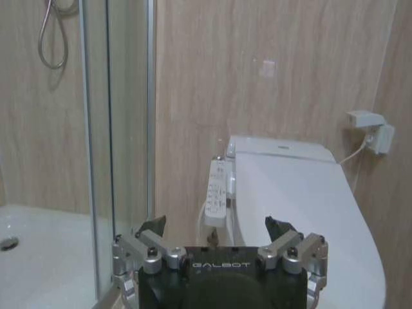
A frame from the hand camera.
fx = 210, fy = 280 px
Roughly how far is the lid at (x=302, y=194) from the spot at (x=280, y=125) in the actual scene? Tell me briefly.

approx 46.5 centimeters

Judging by depth only, is the lid at (x=302, y=194) nearer to the viewer than the spot at (x=16, y=113)? (yes/no)

Yes.

Give me the depth of the spot at (x=312, y=200). Tell me briefly.

Looks like 64.9 centimeters.

depth of the spot at (x=98, y=291)
Tell me briefly.

I'd estimate 73.2 centimeters.

What is the depth value of the spot at (x=280, y=125)? Tell me briefly.

About 107.2 centimeters.

Can you measure the spot at (x=312, y=200) to the spot at (x=300, y=51)? Tell me briefly.

I get 61.0 centimeters.

